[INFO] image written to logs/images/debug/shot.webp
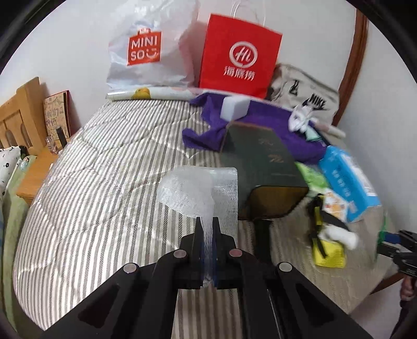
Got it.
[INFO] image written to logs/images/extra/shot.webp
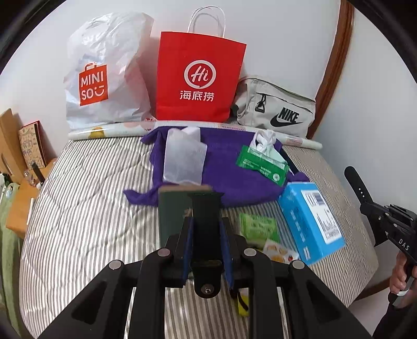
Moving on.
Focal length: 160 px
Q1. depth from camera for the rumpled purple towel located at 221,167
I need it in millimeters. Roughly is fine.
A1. 349 millimeters from the camera.

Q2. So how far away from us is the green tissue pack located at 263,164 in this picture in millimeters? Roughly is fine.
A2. About 357 millimeters from the camera.

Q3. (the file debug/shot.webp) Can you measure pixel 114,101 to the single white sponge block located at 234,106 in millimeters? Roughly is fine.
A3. That's roughly 321 millimeters.

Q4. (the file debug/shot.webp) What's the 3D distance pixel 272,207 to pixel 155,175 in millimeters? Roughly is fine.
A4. 150 millimeters

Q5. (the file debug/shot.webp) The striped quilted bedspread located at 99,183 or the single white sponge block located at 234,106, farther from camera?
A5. Probably the single white sponge block.

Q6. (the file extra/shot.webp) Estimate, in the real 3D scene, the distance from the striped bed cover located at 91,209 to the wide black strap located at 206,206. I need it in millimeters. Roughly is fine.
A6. About 227 millimeters, straight-line.

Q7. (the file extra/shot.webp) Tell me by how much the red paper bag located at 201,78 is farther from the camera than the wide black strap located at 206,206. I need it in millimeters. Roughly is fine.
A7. About 238 millimeters.

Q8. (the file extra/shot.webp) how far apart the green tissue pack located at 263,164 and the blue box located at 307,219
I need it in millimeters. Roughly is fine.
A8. That's roughly 171 millimeters.

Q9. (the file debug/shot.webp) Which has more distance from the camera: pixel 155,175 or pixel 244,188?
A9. The more distant is pixel 155,175.

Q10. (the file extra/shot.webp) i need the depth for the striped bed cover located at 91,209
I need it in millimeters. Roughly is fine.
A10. I'd say 228 millimeters.

